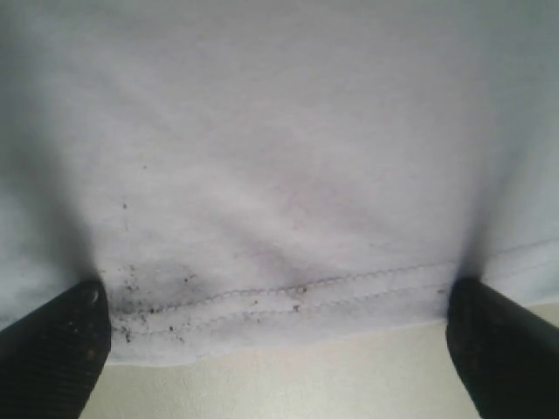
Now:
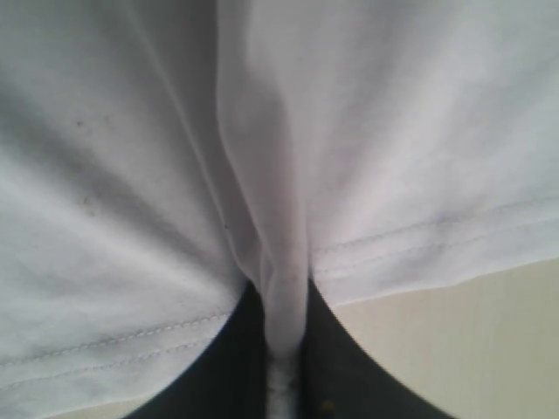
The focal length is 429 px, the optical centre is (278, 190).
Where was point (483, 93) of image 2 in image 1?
out of view
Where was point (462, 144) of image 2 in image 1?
out of view
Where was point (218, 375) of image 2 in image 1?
on the gripper
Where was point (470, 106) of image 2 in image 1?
out of view
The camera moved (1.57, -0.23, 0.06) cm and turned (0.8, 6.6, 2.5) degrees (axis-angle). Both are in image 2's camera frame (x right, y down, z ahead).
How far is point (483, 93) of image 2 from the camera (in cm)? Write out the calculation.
Same point in image 1: out of view, so can't triangulate
Depth by eye ~ 11.3 cm
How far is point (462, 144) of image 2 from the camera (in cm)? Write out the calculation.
Same point in image 1: out of view, so can't triangulate
Depth by eye ~ 11.9 cm
